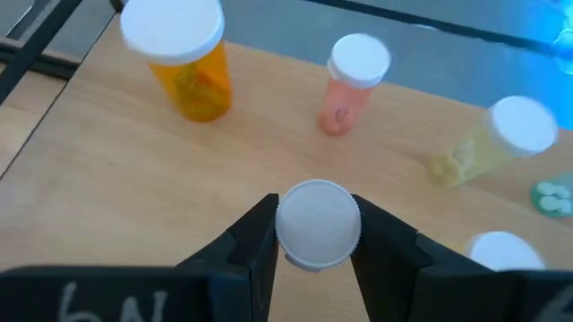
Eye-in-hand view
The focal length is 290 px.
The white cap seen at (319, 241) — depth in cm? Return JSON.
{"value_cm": 8.7}
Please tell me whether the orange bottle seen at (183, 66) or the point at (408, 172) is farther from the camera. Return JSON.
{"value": "point at (408, 172)"}
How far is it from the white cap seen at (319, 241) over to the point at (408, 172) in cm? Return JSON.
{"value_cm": 11.0}
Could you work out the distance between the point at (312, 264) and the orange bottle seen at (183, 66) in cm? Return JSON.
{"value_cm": 10.6}
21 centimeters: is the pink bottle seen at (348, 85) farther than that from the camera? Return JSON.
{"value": false}
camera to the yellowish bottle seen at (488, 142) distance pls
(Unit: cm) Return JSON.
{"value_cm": 12.6}
